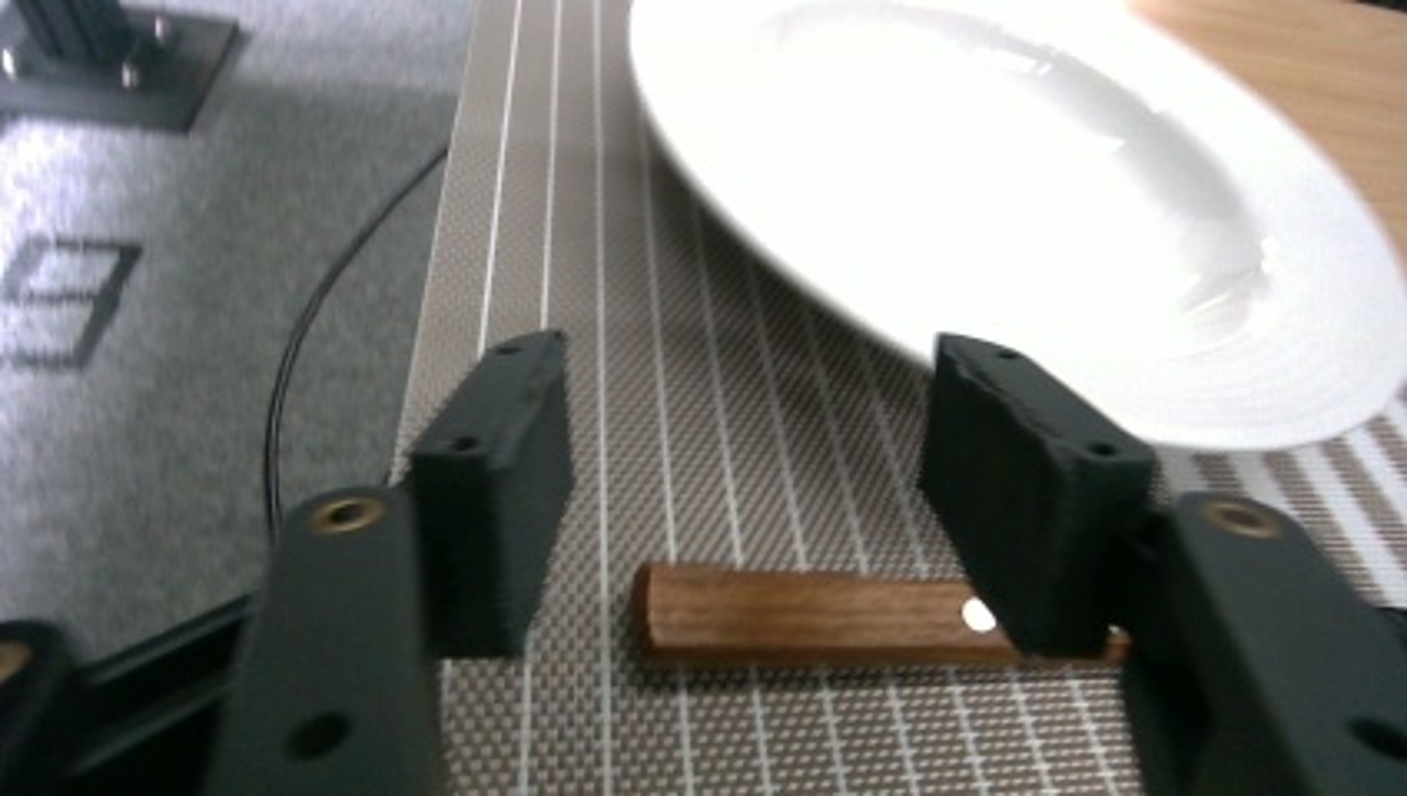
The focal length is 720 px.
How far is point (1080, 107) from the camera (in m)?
0.24
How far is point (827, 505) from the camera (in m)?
0.15
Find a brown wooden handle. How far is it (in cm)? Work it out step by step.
Position in the image: (725, 618)
Endpoints: (638, 615), (960, 615)
Apparent size = 960 - 638 = 322 px
Physical size ≈ 5.8 cm
Distance = focal length * physical size / apparent size = 720 * 5.8 / 322 = 13.0 cm
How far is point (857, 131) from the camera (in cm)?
22.2
